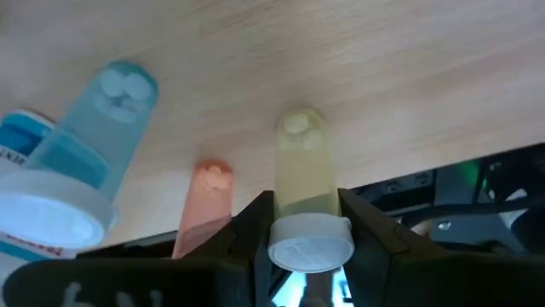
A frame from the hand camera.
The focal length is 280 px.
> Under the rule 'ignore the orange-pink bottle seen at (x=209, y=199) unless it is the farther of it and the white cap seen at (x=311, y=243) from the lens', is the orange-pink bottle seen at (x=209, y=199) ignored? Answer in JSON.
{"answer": "no"}
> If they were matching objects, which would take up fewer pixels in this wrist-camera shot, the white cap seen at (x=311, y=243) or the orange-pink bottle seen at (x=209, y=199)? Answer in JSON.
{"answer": "the orange-pink bottle"}
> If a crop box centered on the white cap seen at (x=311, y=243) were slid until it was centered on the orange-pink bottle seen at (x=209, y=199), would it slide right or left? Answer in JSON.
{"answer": "left"}
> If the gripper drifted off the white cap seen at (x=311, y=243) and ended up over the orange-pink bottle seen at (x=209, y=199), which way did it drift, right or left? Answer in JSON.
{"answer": "left"}
